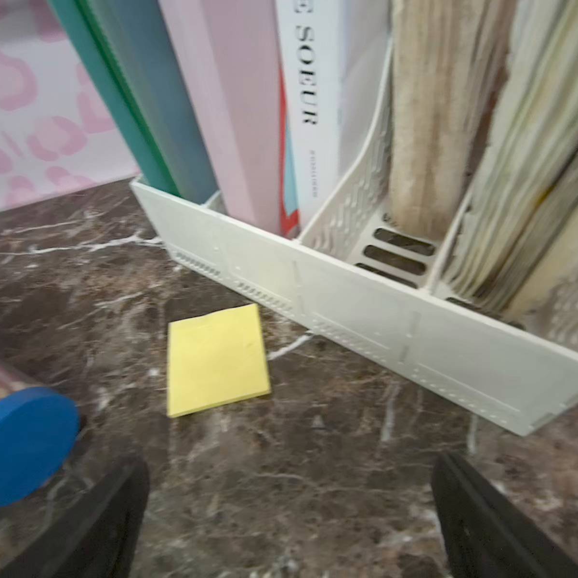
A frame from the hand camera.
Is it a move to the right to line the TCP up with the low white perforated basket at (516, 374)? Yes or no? yes
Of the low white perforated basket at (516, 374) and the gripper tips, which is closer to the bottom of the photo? the gripper tips
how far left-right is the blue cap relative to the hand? left by 6.7 inches
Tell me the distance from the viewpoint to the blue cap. 7.9 inches
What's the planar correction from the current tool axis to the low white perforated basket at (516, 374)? right by 4.8 inches / down by 1.0 inches
